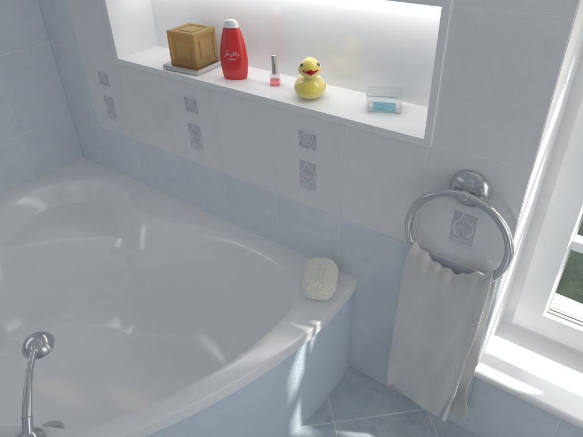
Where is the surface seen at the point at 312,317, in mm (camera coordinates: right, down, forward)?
(65, 304, 1547)

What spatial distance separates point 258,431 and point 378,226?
2.42ft

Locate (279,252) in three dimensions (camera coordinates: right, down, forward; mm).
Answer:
(-44, 122, 1816)

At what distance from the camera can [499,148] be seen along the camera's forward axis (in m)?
1.18

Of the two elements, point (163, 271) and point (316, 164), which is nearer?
point (316, 164)

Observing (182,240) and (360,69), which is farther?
(182,240)

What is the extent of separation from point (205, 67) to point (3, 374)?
139 centimetres

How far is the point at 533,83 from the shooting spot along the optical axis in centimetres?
107

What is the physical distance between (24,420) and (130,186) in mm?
1193

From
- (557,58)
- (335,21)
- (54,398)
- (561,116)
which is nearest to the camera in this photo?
(557,58)

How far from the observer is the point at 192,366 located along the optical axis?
1.94 metres

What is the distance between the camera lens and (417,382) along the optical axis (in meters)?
1.64

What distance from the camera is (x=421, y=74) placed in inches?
55.7

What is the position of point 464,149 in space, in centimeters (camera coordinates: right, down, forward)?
(42, -17, 123)

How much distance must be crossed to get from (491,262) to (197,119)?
109cm

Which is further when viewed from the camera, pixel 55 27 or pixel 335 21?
pixel 55 27

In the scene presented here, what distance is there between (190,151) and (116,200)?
521mm

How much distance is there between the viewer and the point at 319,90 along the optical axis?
149cm

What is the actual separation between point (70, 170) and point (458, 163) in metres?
1.82

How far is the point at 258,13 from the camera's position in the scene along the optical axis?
1.66 meters

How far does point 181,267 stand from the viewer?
1993 mm

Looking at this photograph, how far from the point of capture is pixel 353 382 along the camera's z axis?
1882mm

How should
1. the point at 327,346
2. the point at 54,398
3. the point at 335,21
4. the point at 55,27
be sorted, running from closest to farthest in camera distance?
the point at 335,21
the point at 327,346
the point at 54,398
the point at 55,27
